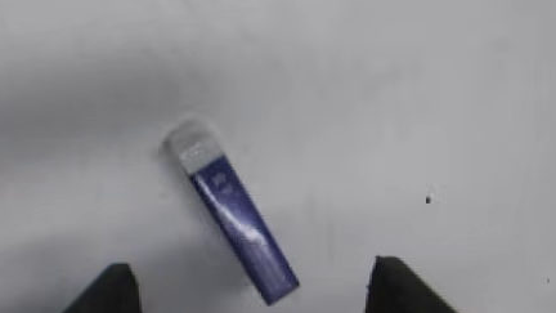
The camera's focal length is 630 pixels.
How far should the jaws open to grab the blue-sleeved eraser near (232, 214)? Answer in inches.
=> 0.5 inches
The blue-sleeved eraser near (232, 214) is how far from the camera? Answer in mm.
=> 162 millimetres
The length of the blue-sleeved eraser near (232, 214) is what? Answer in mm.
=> 54 millimetres
